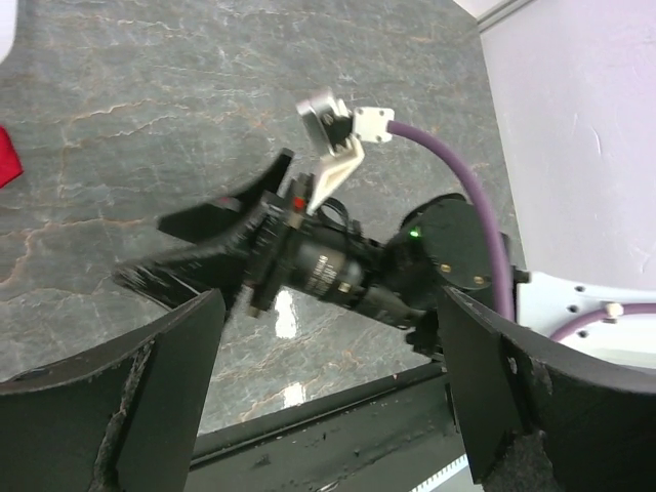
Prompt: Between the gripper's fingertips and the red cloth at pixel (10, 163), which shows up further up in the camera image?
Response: The red cloth at pixel (10, 163).

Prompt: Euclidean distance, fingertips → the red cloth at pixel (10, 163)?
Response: 268 millimeters.

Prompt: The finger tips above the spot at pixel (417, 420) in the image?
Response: Yes.

